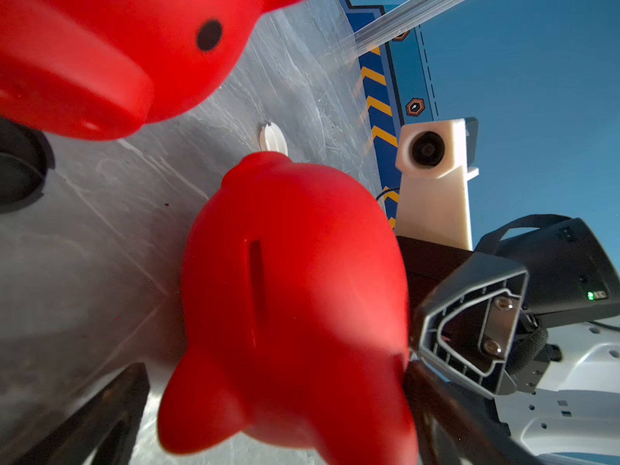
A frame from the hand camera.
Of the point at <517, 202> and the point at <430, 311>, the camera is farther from the point at <517, 202>.
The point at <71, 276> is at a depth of 87 millimetres.
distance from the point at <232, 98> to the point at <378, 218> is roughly 153 millimetres
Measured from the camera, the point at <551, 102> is 628 millimetres away.
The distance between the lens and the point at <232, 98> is 190 millimetres.
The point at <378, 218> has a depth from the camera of 102 millimetres.
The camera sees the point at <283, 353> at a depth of 85 millimetres.
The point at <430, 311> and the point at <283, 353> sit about 59 millimetres from each other.
